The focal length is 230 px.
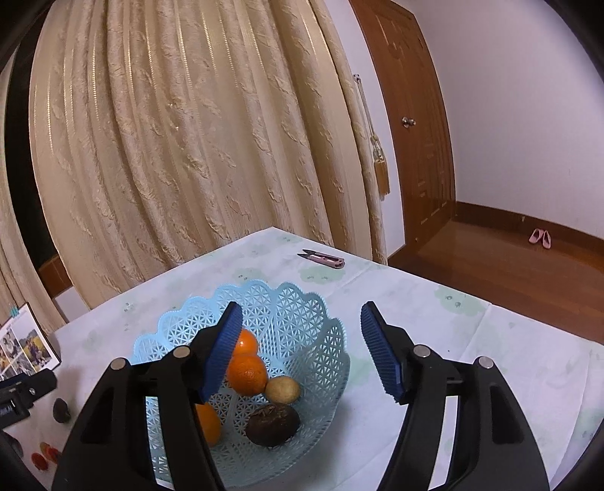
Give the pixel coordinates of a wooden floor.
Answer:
(510,272)

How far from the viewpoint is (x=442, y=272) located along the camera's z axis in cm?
133.6

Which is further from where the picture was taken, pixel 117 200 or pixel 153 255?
pixel 153 255

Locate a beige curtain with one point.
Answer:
(189, 151)

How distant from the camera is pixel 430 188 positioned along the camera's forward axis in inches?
60.83

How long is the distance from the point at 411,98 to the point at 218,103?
133.5 cm

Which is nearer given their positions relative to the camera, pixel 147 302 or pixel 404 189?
pixel 147 302

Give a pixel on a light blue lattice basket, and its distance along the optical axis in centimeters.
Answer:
(302, 321), 20.9 centimeters

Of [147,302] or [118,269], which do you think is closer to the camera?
[147,302]

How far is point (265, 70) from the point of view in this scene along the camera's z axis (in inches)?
24.76

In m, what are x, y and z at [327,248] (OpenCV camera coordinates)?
(0.048, 0.001, 0.398)

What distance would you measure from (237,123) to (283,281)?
1.934 feet

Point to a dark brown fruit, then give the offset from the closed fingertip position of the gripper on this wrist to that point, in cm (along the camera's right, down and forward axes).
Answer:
(273, 425), offset (-1.8, 8.0, -1.0)

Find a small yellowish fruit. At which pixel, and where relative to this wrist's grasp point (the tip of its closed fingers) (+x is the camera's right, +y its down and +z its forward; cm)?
(282, 390), offset (-1.4, 7.2, 2.3)

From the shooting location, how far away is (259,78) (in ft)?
2.051

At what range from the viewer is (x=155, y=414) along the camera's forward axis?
0.131 meters

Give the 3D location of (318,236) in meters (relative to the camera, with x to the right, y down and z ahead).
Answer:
(0.074, -0.043, 0.884)

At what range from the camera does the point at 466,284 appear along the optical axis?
3.816 feet

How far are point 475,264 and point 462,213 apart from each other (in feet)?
2.680

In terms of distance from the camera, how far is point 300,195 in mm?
827

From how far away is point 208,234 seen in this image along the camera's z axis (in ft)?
2.214

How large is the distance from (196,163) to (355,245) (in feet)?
2.208
